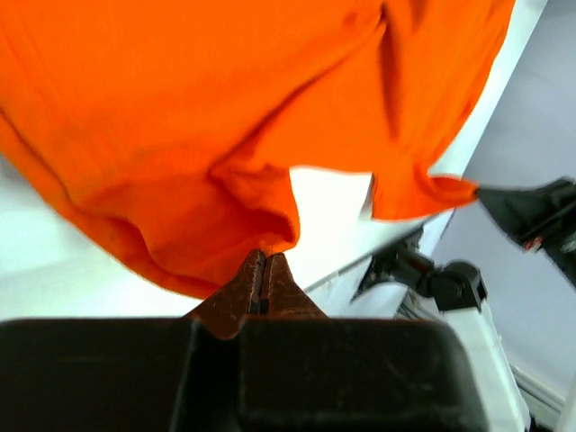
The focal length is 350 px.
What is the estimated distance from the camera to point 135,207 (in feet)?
0.58

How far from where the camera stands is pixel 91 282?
0.20 m

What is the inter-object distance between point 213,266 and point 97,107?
91 millimetres

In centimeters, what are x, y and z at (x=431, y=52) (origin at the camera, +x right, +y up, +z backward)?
(13.8, 15.3, -32.0)

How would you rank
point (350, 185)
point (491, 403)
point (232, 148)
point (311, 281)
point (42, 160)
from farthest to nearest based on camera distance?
point (491, 403) → point (311, 281) → point (350, 185) → point (232, 148) → point (42, 160)

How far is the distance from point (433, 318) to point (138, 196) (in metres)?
0.88

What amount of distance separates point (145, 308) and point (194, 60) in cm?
16.2

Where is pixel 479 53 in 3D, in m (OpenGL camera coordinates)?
(0.234, 0.196, -0.413)

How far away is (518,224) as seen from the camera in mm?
437

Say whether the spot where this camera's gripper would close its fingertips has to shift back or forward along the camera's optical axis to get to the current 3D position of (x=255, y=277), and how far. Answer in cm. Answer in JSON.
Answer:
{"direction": "back", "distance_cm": 4.0}

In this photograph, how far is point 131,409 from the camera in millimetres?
29

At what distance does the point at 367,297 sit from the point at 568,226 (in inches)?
13.13

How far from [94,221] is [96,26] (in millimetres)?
86

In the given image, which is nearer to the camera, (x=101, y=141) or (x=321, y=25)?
(x=101, y=141)

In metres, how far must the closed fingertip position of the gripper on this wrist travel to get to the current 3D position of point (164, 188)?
0.08

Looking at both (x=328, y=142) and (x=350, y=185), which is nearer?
(x=328, y=142)

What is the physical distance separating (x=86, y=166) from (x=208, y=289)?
8.2 cm

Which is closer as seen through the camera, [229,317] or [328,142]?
[229,317]

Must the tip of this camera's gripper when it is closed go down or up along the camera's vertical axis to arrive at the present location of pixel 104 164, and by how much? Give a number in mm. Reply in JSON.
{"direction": "up", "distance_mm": 42}

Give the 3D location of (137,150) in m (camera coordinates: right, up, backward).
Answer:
(-0.070, 0.034, -0.172)

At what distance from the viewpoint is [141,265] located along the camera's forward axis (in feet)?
0.60

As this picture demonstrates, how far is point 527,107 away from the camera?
0.68 metres

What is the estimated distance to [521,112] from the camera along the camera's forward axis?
26.96 inches

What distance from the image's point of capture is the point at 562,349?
738 mm

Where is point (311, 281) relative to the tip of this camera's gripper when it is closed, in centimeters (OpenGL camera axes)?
(4.2, -5.7, -27.5)

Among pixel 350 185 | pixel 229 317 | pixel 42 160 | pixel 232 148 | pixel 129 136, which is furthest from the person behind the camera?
pixel 350 185

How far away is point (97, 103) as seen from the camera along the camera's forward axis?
15.1 centimetres
